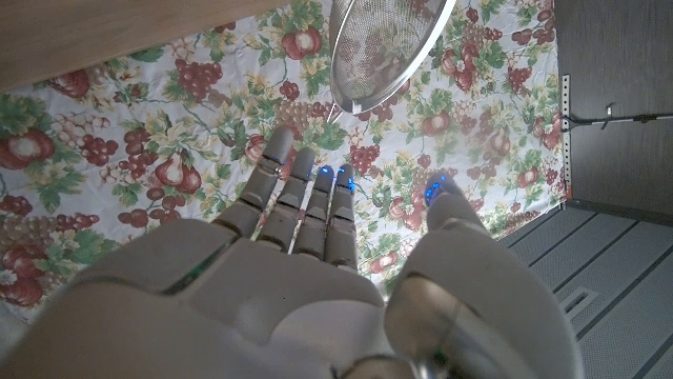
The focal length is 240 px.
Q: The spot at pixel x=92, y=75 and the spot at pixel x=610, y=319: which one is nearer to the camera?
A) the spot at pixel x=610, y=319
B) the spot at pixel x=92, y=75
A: B
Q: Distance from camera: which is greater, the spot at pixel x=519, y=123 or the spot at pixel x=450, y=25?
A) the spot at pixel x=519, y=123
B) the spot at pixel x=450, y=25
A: A
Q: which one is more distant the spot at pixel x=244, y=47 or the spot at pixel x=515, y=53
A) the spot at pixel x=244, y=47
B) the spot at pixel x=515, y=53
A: B
